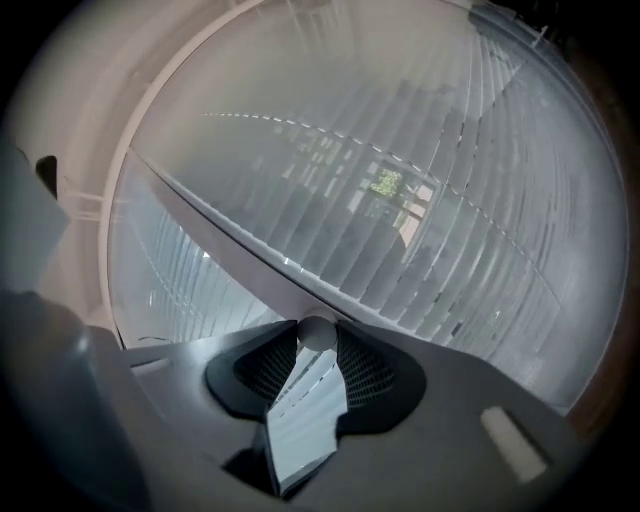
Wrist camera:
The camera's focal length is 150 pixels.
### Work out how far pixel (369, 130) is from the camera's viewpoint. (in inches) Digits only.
4.5

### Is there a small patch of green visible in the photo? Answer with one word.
Yes

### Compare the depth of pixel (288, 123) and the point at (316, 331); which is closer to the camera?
point at (316, 331)

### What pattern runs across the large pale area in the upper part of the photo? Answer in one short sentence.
It has many slanted, roughly parallel stripes.

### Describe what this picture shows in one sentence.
A wide-angle view shows a gripper with two black fingers at the bottom and a large pale, striped, glassy-looking surface filling most of the scene beyond it.

